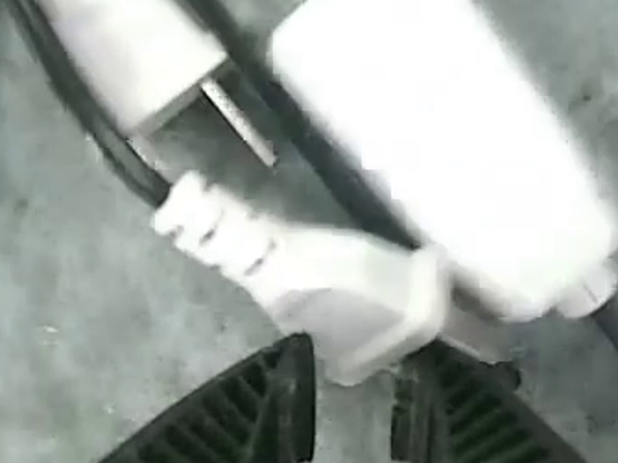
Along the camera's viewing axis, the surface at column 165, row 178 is 12.6 cm out.
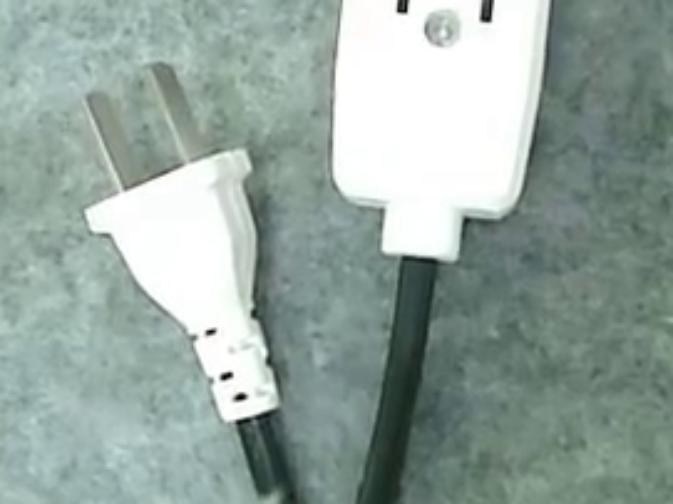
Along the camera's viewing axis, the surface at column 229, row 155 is 15.4 cm out.
